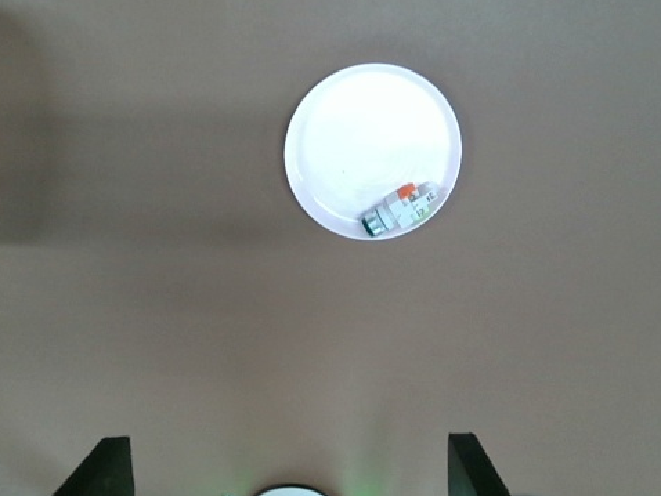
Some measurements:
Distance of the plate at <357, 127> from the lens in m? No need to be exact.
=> About 0.56 m.
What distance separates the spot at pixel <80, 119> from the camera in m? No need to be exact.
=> About 0.56 m.
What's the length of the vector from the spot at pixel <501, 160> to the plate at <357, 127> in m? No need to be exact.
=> About 0.16 m.
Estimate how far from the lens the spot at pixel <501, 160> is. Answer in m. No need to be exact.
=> About 0.58 m.
